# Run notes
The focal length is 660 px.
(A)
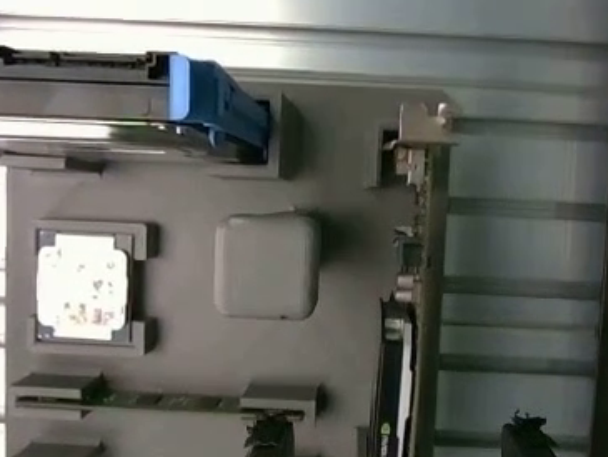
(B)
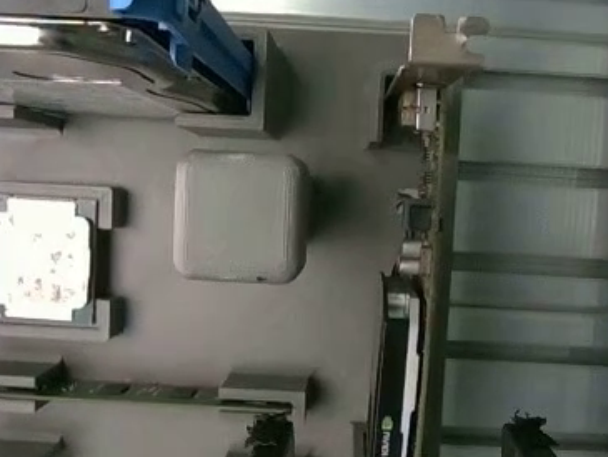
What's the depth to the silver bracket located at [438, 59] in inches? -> 6.4
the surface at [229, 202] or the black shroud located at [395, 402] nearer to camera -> surface at [229, 202]
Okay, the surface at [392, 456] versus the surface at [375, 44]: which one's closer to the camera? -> surface at [392, 456]
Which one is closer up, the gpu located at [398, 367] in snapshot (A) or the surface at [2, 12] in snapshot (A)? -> gpu located at [398, 367] in snapshot (A)
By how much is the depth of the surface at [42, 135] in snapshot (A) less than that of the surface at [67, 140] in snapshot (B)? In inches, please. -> 4.2
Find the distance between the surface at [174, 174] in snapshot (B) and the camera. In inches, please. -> 11.5
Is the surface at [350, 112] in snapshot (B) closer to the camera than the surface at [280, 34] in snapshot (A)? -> Yes.
